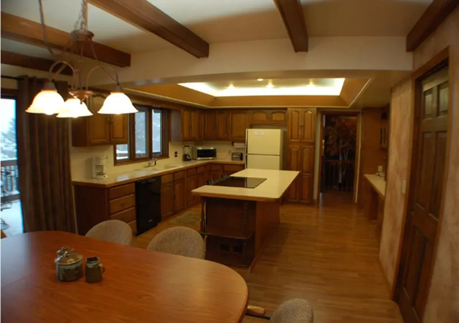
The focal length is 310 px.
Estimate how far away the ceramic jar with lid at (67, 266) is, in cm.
165.8
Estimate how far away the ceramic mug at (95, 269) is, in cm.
164.0
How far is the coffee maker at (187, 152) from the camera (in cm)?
677.3
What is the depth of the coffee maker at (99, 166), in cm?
423.8
